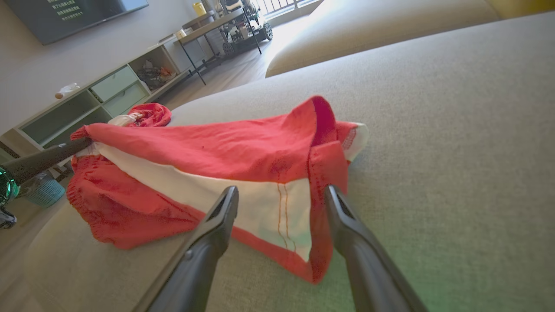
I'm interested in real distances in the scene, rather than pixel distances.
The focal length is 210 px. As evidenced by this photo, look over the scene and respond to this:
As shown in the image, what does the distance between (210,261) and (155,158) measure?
0.459 feet

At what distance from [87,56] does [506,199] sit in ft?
9.55

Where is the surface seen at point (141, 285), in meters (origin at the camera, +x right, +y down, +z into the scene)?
(-0.119, 0.098, 0.183)

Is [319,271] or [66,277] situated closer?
[319,271]

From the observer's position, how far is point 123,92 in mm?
1944

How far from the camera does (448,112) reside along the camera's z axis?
0.16 metres

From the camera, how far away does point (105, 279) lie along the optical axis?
209 millimetres

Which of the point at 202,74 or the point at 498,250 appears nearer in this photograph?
the point at 498,250

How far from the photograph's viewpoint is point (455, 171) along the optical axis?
0.13 metres

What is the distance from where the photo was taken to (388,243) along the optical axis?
12.1cm

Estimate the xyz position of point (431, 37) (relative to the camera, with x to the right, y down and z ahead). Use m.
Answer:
(0.206, -0.183, 0.278)

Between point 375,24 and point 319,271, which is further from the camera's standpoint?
point 375,24

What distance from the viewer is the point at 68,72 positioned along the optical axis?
184.1 cm

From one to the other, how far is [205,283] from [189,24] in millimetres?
3336

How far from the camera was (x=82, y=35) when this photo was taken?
1.92 m

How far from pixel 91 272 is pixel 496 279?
335mm

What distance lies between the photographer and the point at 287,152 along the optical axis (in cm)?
11.6

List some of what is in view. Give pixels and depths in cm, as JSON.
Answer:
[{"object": "dark wall screen", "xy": [74, 15], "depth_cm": 180.6}]
